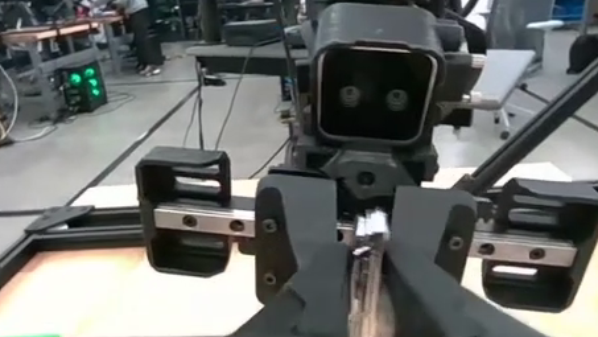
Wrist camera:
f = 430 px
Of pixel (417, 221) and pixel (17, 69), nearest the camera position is pixel (417, 221).
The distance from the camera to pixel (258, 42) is 42 in.
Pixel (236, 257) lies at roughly 19 in from the camera.
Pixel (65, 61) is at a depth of 171 in.
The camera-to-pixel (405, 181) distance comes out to 7 in.
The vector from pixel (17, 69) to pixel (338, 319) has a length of 198 in.
